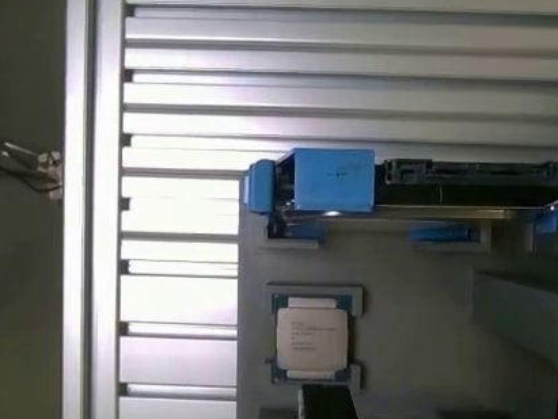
does the camera sit more than 5 inches from the cpu seen at (314, 335)
=> Yes.
What is the Euclidean distance between the slatted metal table seen at (390, 57) and the cpu seen at (314, 335)? Roughly is fine.
=> 7 inches.
i need the depth for the grey holder seen at (424, 313)
Roughly is fine.
=> 13 inches.
How far back from the lens is the upright blue-framed hard drive seen at (429, 181)? Roughly is fine.
=> 7 inches.
depth of the spot at (546, 395)
Roughly is fine.
=> 12 inches.
distance from the grey holder seen at (424, 313) to the upright blue-framed hard drive seen at (429, 181)? Roughly is fine.
=> 7 inches.
